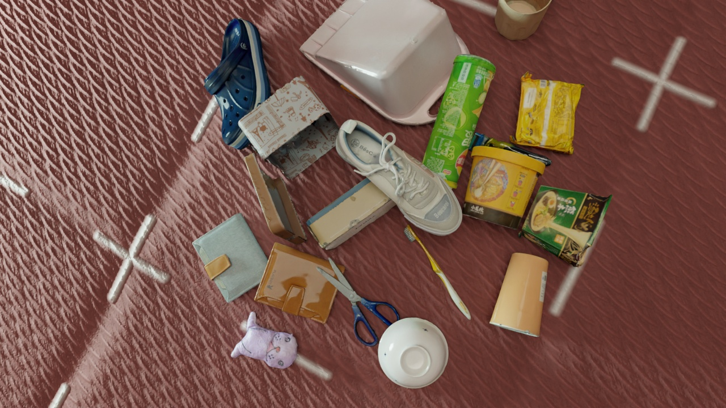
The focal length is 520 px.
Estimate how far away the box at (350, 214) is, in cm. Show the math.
Endpoints: (314, 238), (382, 191)
Physical span: about 14.0 cm
Apparent span = sqrt((382 - 314)^2 + (238 - 191)^2) = 83 px
Depth = focal length * physical span / apparent span = 520 * 14.0 / 83 = 87.7 cm
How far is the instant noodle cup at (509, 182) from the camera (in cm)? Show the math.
Endpoints: (470, 153), (543, 173)
Physical span: about 12.4 cm
Apparent span = sqrt((543 - 470)^2 + (173 - 153)^2) = 76 px
Depth = focal length * physical span / apparent span = 520 * 12.4 / 76 = 84.8 cm
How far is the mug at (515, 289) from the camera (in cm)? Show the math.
Endpoints: (533, 255), (512, 331)
Physical span: about 12.8 cm
Apparent span = sqrt((533 - 512)^2 + (331 - 255)^2) = 79 px
Depth = focal length * physical span / apparent span = 520 * 12.8 / 79 = 84.3 cm
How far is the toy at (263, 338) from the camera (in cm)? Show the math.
Endpoints: (244, 334), (296, 359)
Physical span: about 9.9 cm
Apparent span = sqrt((296 - 244)^2 + (359 - 334)^2) = 58 px
Depth = focal length * physical span / apparent span = 520 * 9.9 / 58 = 88.8 cm
